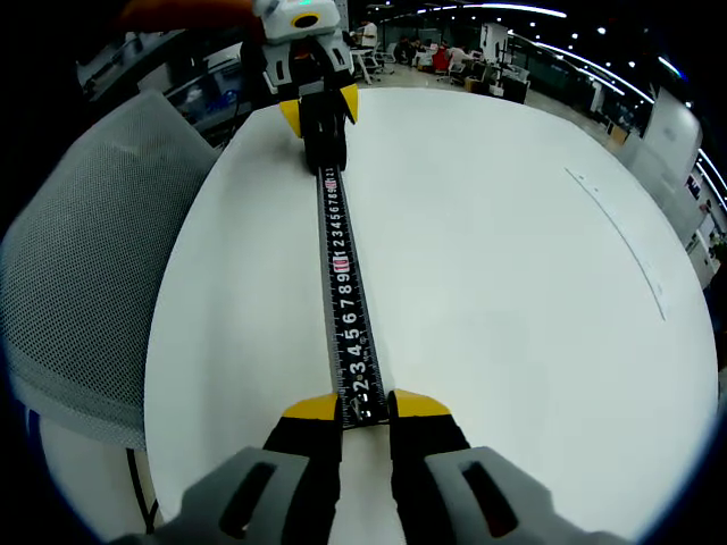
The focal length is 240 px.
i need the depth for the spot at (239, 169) 0.276 m from the camera.
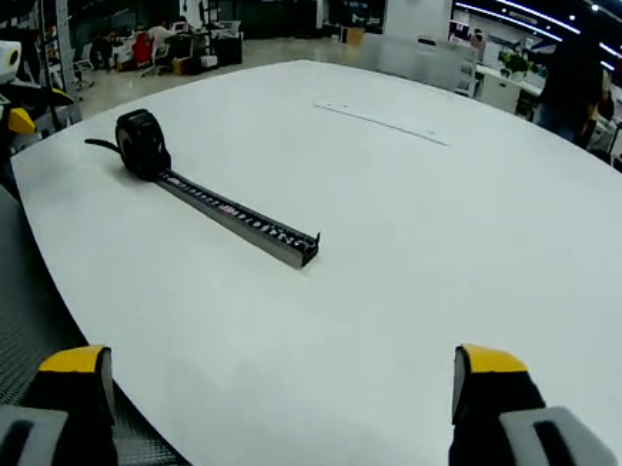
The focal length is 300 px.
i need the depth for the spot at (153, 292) 0.226 m from the camera.
